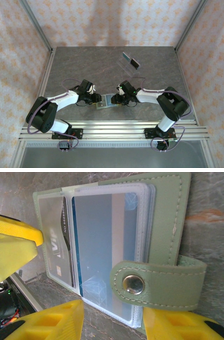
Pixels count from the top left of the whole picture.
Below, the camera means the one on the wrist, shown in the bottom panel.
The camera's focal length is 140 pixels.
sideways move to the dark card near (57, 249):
5.7 cm left
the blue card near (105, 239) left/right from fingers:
0.5 cm left
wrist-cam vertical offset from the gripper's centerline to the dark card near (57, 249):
1.6 cm up
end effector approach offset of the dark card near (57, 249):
5.9 cm
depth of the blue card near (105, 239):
8.9 cm
